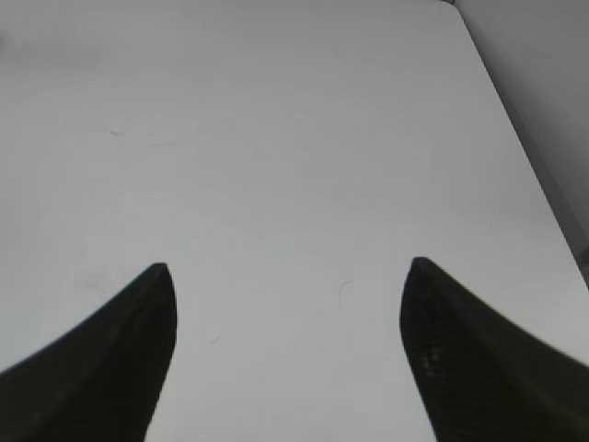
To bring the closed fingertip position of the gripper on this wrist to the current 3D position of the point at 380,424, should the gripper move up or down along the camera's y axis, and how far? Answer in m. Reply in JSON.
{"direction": "down", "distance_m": 0.117}

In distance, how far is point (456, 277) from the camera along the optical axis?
364 mm

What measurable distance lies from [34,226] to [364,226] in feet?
0.89

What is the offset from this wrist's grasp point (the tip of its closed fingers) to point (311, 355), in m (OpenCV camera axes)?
(0.012, 0.081, 0.196)

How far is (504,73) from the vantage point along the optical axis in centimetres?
57.5

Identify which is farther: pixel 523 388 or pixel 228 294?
pixel 228 294

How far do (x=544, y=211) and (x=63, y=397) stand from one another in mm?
433

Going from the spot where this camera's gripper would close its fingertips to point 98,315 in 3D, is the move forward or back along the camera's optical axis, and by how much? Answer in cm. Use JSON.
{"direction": "back", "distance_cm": 3.2}

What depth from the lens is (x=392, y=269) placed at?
36.5cm

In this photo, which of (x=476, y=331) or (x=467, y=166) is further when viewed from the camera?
(x=467, y=166)

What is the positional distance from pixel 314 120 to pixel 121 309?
1.303 ft

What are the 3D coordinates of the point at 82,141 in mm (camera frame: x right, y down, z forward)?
(-203, -60, 432)

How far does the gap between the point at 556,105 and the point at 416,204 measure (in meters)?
0.23

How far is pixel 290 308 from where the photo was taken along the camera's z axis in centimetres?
33.9

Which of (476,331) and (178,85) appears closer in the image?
(476,331)

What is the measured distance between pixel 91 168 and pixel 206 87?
152mm

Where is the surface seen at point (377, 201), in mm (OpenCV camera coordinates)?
(73, -3, 407)

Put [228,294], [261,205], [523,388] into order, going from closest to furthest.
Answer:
[523,388]
[228,294]
[261,205]

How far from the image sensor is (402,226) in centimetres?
39.1

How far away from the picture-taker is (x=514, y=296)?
356mm

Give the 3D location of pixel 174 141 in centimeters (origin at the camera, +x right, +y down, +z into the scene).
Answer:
(-11.8, -6.1, 43.9)

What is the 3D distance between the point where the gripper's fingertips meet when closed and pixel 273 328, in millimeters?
217

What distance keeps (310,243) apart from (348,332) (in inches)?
3.17

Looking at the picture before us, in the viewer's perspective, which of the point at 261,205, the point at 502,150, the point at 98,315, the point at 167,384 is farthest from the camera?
the point at 502,150

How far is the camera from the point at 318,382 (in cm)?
30.7

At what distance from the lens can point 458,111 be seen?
489mm

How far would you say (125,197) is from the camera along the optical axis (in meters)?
0.39
